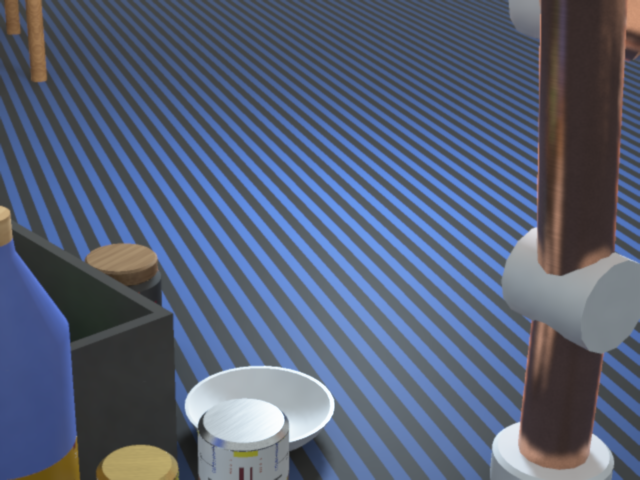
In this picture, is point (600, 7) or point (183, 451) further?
point (183, 451)

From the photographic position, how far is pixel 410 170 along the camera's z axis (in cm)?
166.6

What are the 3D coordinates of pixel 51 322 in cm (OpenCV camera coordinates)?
(-16.2, 5.0, 68.1)

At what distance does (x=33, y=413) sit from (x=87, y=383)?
0.476 ft

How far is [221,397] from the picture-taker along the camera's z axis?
1.042 metres

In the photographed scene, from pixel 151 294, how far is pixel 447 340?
0.348 m

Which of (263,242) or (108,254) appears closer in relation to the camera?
(108,254)

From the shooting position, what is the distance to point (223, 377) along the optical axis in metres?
1.048

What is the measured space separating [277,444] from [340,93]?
4.272 ft

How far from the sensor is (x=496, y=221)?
4.898 ft

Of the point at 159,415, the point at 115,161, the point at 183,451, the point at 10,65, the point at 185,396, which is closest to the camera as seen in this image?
the point at 159,415

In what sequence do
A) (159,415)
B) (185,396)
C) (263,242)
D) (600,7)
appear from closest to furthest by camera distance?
(600,7) → (159,415) → (185,396) → (263,242)

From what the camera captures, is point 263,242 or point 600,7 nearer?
point 600,7

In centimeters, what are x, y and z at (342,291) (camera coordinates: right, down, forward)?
(2.6, 5.9, 128.8)

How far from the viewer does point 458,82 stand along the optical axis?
2.119 meters

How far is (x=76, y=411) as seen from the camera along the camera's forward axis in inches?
32.36

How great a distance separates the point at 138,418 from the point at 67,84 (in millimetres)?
1283

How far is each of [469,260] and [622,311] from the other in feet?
1.699

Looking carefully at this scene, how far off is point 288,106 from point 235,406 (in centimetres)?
117.4

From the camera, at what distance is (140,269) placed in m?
0.977

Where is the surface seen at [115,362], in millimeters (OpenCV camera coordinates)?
(-151, 90, 833)

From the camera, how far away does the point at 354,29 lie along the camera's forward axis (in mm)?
2500

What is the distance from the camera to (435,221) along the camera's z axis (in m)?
1.487
